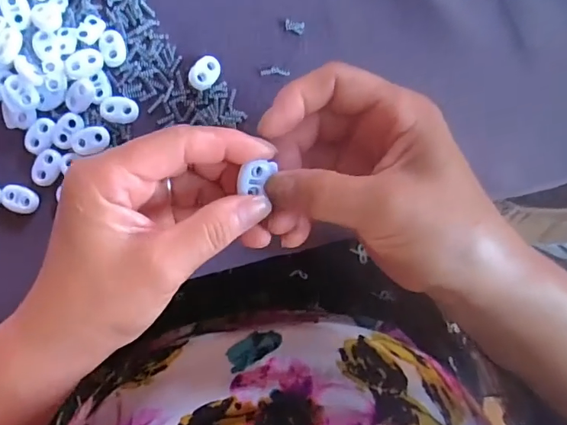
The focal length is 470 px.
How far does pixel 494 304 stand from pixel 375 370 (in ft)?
0.30

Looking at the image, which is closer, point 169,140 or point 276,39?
point 169,140

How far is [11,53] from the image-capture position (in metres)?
0.26

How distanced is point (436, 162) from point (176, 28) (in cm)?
17.5

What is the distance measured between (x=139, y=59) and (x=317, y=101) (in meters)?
0.13

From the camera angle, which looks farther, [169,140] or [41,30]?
[41,30]

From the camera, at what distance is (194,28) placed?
0.28 metres

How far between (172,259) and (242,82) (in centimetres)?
13.4

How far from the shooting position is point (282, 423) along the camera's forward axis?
0.24 meters

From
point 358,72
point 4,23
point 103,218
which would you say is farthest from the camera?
point 4,23

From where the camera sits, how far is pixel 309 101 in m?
0.21

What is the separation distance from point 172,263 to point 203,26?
0.16 metres

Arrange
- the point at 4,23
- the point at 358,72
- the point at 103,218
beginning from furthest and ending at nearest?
the point at 4,23, the point at 358,72, the point at 103,218

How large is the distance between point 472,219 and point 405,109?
0.06 m

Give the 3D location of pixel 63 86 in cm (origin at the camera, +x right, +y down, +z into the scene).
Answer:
(-13.2, -7.6, 26.6)

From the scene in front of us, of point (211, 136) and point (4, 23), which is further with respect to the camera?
point (4, 23)

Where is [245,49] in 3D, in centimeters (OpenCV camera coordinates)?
(-2.4, -10.1, 28.1)

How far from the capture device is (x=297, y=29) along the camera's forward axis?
0.28 meters

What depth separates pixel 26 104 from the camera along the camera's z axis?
0.26m

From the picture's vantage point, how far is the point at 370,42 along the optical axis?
0.957 feet

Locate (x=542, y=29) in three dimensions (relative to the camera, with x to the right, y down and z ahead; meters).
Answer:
(0.166, -0.119, 0.309)

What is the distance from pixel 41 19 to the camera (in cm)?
26.3

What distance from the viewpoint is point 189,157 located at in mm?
201
